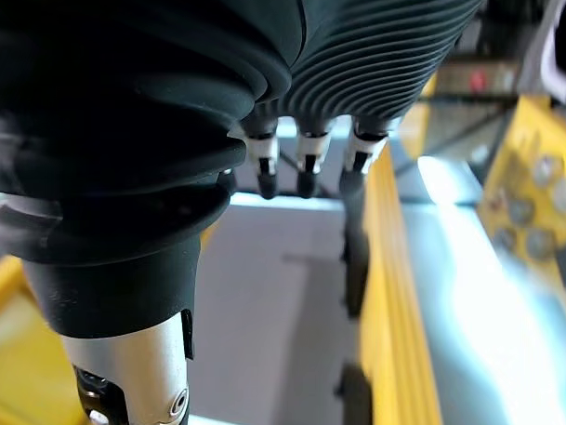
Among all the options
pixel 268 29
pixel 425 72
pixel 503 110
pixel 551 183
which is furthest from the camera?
pixel 503 110

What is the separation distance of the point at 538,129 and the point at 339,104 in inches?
42.80

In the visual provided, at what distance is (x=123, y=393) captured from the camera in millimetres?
69

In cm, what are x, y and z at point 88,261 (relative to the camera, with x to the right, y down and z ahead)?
(-3.6, 0.9, 5.1)

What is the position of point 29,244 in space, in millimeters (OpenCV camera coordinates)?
(-46, 6, 48)

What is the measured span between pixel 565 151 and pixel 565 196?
0.442 feet

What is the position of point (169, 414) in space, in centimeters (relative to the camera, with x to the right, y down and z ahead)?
(-3.2, 5.7, 7.6)

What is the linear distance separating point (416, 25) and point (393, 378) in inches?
15.11

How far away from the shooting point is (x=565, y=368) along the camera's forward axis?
0.667m

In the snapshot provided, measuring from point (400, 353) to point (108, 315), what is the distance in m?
0.393

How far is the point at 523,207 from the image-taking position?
87.9cm

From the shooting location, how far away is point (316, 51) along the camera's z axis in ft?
0.219

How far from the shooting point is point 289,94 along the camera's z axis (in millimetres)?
87

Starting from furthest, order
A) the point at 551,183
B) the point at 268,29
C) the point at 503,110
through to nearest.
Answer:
the point at 503,110
the point at 551,183
the point at 268,29

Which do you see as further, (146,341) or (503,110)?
(503,110)

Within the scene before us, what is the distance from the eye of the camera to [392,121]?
0.107 m

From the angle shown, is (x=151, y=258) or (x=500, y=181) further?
(x=500, y=181)

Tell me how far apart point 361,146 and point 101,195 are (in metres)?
0.119

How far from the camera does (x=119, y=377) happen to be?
0.068 m

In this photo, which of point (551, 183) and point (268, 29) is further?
point (551, 183)

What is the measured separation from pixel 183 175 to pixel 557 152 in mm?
1053

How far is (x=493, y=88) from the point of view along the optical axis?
53.10 inches

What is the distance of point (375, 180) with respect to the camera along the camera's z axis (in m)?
0.682
